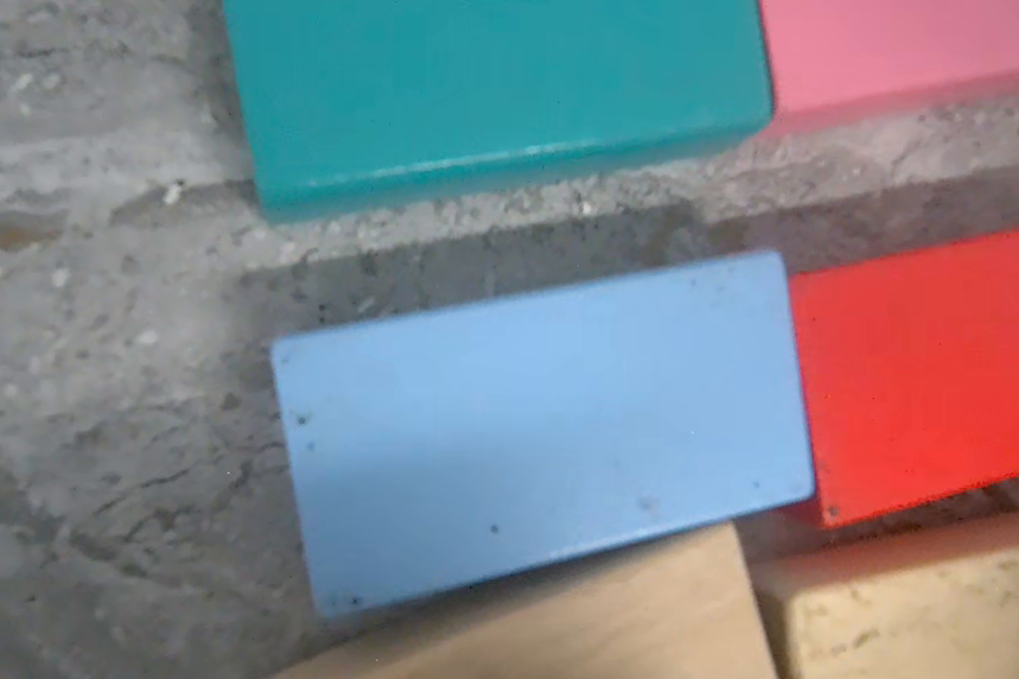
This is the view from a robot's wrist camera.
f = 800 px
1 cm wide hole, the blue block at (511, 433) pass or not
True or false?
False.

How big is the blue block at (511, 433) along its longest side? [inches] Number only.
2.3

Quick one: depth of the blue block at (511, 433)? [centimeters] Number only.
8.7

